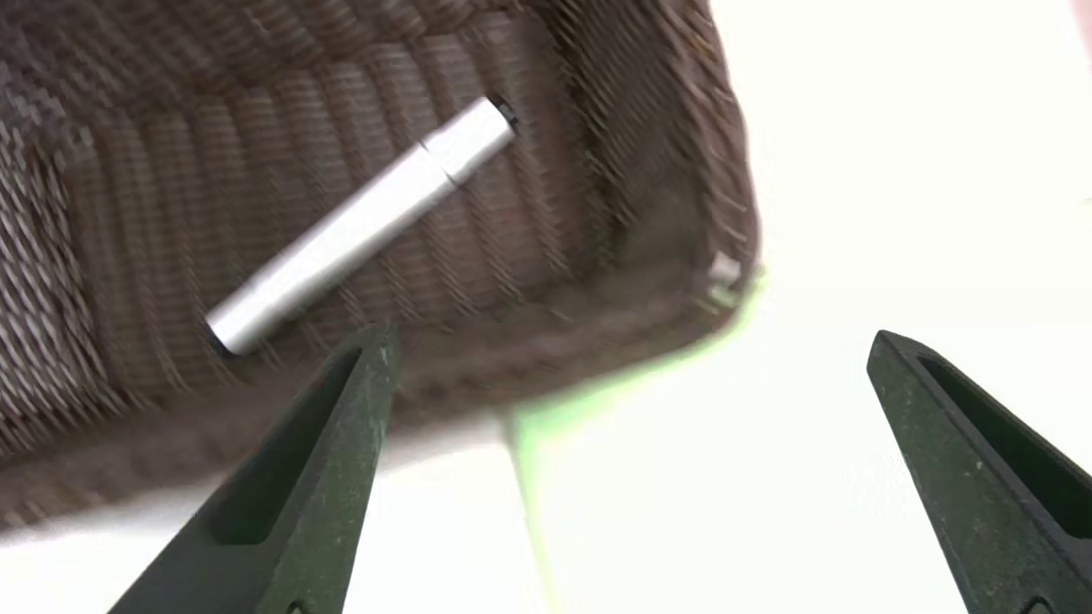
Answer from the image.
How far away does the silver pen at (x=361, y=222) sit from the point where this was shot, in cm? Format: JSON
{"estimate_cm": 27.4}
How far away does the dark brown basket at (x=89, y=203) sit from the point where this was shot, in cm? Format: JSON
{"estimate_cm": 28.9}
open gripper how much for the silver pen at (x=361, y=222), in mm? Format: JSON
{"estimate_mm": 25}
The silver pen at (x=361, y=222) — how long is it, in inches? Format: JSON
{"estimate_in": 6.3}
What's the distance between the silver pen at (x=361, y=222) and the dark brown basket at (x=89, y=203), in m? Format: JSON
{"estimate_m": 0.129}
